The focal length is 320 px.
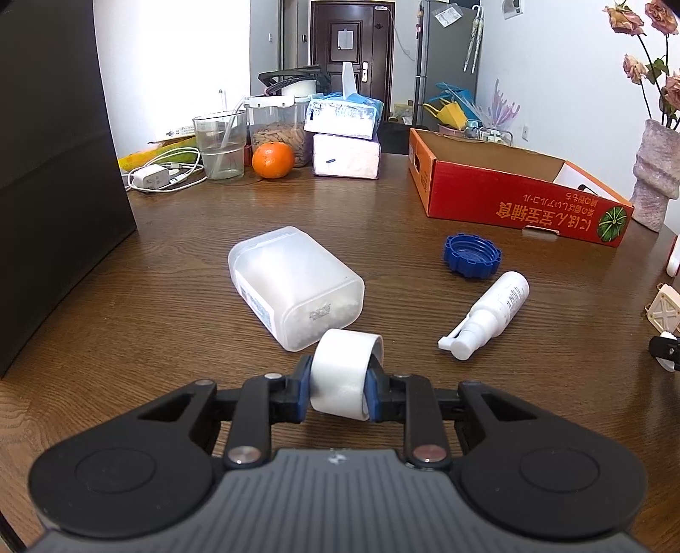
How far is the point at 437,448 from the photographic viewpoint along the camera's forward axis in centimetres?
6.1

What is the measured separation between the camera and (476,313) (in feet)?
0.65

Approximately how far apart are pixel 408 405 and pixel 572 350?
20.2 cm

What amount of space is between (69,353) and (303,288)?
0.20 metres

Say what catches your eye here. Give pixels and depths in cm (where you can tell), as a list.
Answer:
- white spray bottle (493,315): 19.3 cm
- blue lid (472,255)
- translucent plastic container (293,285): 19.3 cm
- white tape roll (345,366): 12.7 cm

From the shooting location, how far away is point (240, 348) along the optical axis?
201 mm

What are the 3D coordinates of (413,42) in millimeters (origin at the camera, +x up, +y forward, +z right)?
(3372, 3404, 1051)

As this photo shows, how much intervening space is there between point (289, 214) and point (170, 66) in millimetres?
2958

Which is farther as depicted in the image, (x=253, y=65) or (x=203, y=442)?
(x=253, y=65)

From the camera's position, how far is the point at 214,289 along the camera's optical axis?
24.9 cm

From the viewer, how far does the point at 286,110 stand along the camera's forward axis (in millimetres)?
451

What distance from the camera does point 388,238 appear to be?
12.59 inches

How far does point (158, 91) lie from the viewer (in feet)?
7.34

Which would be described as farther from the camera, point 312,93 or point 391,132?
point 391,132

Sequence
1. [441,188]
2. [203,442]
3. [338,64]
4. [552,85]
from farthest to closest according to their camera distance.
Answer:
[338,64], [552,85], [441,188], [203,442]

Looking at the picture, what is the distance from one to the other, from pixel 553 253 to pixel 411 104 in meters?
4.26

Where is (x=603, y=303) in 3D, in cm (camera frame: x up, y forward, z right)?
(-2.0, 24.2, 27.3)

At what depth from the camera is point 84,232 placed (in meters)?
0.25
